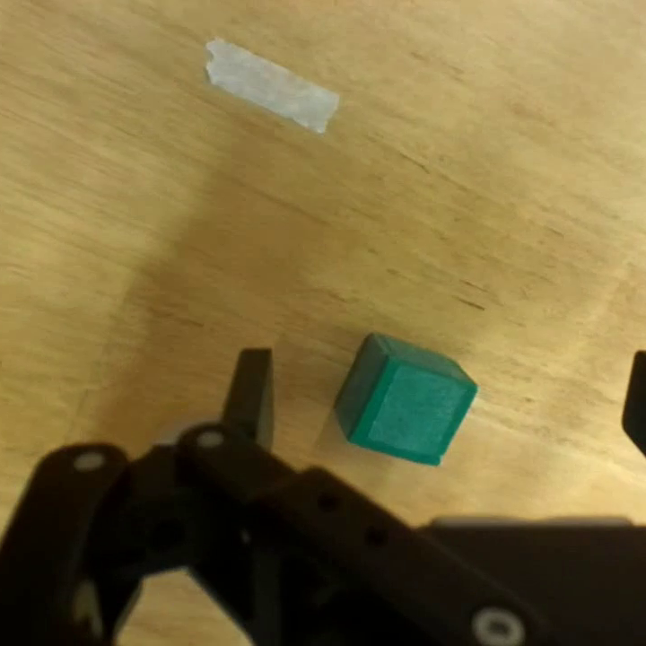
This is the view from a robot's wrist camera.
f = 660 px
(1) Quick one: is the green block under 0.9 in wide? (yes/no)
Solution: No
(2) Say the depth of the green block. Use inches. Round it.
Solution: 9 in
